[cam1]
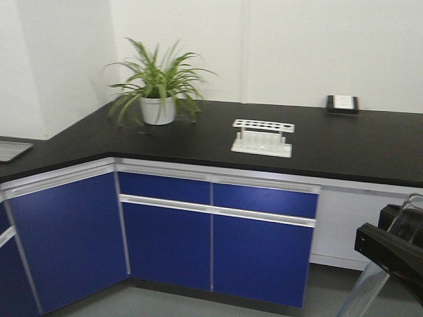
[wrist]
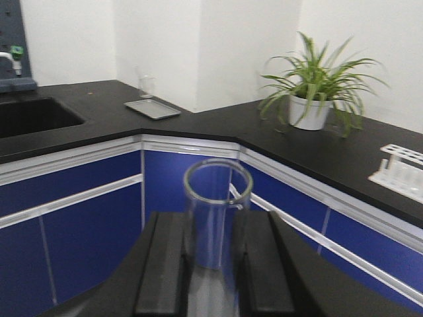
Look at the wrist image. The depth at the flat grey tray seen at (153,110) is 1.38 m.
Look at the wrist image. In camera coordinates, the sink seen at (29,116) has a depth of 1.42 m.
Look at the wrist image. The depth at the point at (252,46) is 1.51 m.
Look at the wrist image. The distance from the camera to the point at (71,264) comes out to 1.22 m.
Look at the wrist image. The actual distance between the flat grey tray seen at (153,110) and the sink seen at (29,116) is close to 0.54 m.
